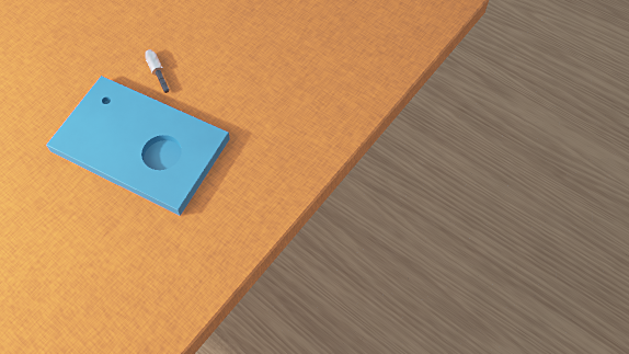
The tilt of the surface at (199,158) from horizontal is 0°.
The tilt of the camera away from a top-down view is 27°.
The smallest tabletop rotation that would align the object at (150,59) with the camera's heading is 27°.
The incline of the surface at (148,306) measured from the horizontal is 0°.
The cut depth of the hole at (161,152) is 0.4 inches.
